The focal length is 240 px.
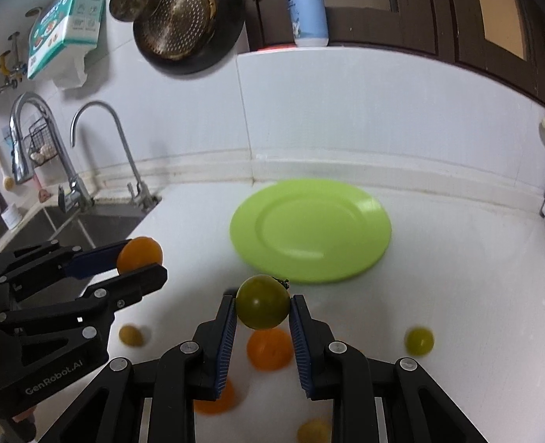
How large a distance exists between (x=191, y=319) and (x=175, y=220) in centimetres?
20.6

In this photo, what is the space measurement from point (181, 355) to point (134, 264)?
8.3 centimetres

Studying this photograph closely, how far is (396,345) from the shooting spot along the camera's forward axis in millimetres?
184

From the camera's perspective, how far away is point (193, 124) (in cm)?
43.5

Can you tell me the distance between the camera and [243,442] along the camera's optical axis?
0.13m

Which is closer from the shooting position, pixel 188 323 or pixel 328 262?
pixel 188 323

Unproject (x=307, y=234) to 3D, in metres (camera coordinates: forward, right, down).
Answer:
(0.320, 0.047, 0.018)

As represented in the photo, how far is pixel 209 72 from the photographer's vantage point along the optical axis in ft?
1.19

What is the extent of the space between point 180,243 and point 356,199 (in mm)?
274

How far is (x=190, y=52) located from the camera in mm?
310

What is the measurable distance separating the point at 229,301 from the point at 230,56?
40.0 cm

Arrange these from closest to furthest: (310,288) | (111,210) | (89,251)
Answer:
1. (89,251)
2. (310,288)
3. (111,210)

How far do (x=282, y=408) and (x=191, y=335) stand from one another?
4.64 inches

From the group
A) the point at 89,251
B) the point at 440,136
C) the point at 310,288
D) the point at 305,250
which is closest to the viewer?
the point at 89,251

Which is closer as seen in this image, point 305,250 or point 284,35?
point 305,250

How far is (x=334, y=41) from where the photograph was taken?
1.103 feet

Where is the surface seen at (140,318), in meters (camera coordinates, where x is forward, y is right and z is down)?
(0.233, -0.154, 0.112)

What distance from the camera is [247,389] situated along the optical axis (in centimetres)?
16.9

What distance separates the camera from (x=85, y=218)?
0.49m

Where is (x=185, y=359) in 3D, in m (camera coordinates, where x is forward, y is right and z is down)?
(0.064, -0.028, 0.044)

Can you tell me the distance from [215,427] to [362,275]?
0.721 ft

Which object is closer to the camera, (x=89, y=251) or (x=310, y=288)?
(x=89, y=251)

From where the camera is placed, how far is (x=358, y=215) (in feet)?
1.09
